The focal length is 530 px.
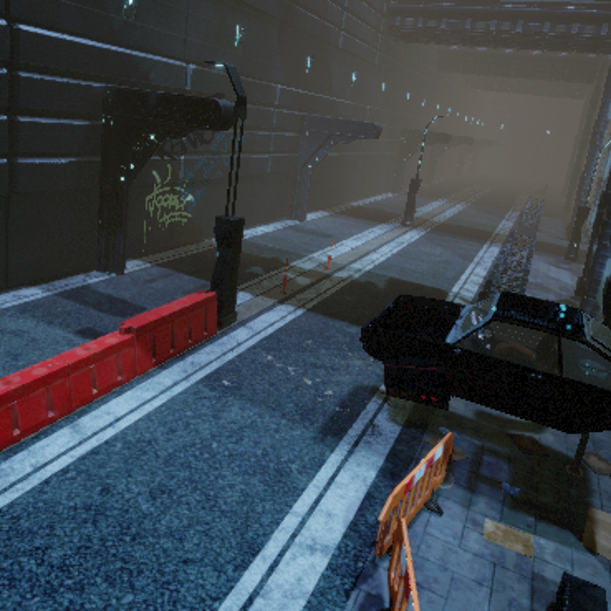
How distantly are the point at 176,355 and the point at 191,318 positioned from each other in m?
0.78

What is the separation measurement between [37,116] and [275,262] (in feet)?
27.9

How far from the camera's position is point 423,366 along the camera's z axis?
8.06 meters

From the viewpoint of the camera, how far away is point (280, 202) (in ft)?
79.2

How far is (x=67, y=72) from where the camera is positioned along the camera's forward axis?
38.2ft

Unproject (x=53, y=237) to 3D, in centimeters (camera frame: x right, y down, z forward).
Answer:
(-636, -175, 1297)

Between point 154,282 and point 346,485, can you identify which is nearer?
point 346,485

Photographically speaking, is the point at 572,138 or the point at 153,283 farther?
the point at 572,138

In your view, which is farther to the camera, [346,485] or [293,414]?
[293,414]

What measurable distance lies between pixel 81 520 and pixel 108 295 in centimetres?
738

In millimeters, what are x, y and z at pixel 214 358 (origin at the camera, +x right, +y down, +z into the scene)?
(-1813, 989, 10539)

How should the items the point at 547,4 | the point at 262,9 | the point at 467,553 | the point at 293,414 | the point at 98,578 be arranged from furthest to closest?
the point at 547,4 → the point at 262,9 → the point at 293,414 → the point at 467,553 → the point at 98,578

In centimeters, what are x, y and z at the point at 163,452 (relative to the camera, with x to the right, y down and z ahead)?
(-202, 203, 766)

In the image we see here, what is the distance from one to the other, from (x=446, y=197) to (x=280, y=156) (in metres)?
23.3

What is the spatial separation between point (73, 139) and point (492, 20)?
24.9 m

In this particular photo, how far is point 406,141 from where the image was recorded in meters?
39.0

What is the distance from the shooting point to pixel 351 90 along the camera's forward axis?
28.4 metres

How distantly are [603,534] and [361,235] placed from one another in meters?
17.3

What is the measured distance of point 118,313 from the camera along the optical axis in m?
11.9

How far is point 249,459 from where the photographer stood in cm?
782

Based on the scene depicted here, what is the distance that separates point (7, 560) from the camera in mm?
5680

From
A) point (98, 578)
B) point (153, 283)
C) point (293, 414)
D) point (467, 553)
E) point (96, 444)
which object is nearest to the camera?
point (98, 578)

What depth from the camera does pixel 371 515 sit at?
7165 mm
